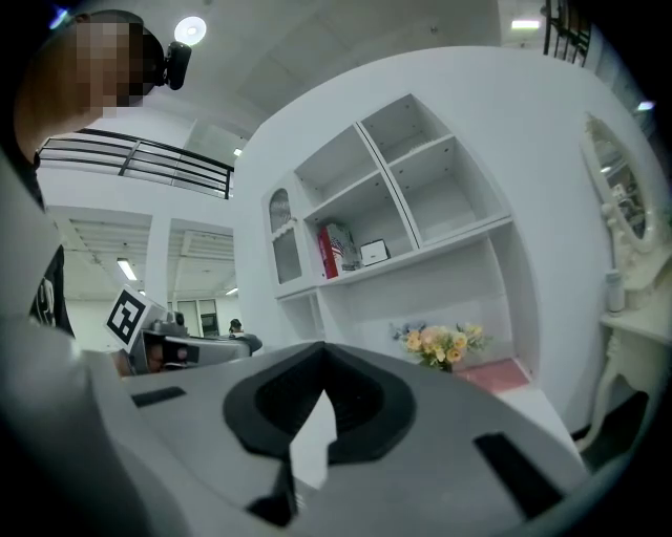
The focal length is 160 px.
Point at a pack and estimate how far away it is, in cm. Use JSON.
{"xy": [375, 252], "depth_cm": 52.1}
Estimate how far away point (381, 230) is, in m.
0.739
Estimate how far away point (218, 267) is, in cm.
339.3
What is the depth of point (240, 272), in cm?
162.7
